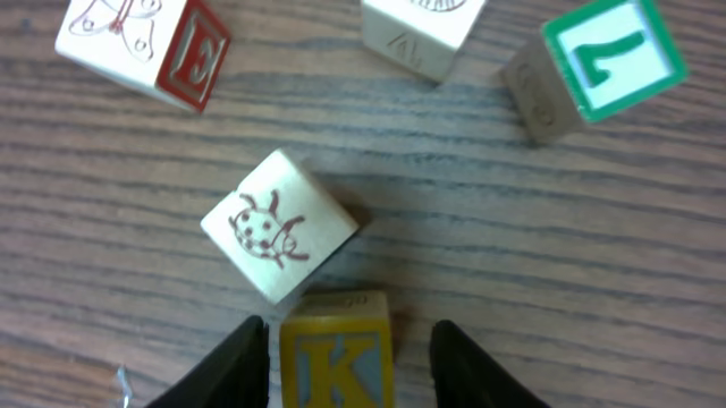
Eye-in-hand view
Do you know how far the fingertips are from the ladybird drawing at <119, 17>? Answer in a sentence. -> The ladybird drawing at <119, 17> lies roughly 10.8 cm from the fingertips.
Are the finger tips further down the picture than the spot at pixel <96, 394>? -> No.
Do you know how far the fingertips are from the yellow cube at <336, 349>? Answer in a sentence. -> The yellow cube at <336, 349> lies roughly 0.7 cm from the fingertips.
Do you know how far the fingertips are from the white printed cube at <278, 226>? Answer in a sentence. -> The white printed cube at <278, 226> lies roughly 3.6 cm from the fingertips.
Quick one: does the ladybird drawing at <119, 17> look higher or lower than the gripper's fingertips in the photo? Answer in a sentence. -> The ladybird drawing at <119, 17> is higher in the photo.
